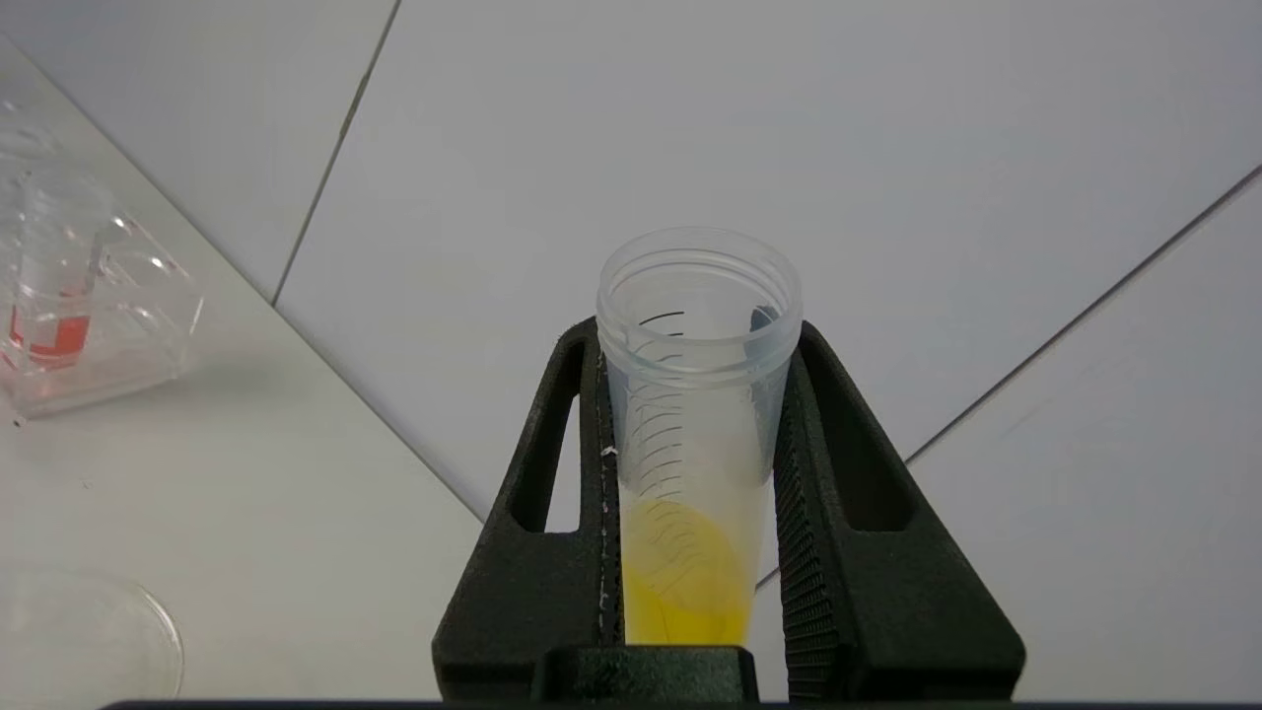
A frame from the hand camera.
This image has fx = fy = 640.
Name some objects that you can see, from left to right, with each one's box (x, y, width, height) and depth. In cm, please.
- clear plastic container: [0, 160, 202, 257]; 32.9 cm
- clear plastic container: [0, 560, 182, 150]; 27.7 cm

